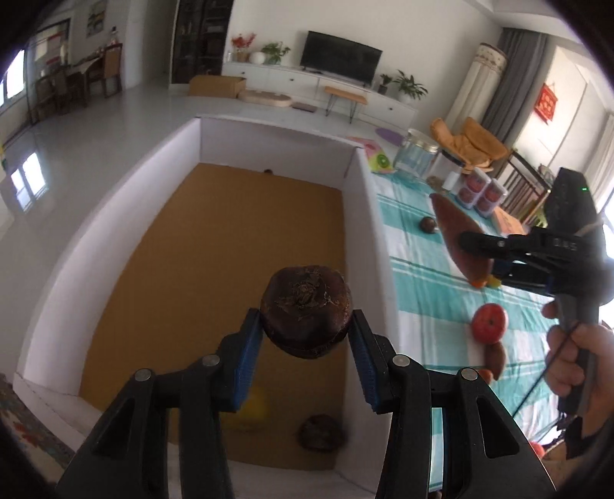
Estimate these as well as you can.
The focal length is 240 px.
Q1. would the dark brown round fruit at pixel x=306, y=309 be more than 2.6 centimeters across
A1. yes

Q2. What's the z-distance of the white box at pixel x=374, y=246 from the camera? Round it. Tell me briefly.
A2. Approximately 23 centimeters.

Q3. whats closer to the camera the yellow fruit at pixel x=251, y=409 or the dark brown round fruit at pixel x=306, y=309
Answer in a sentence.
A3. The dark brown round fruit is the nearer one.

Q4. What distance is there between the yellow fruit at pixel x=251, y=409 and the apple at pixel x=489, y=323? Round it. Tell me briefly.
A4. Best guess: 35 centimeters.

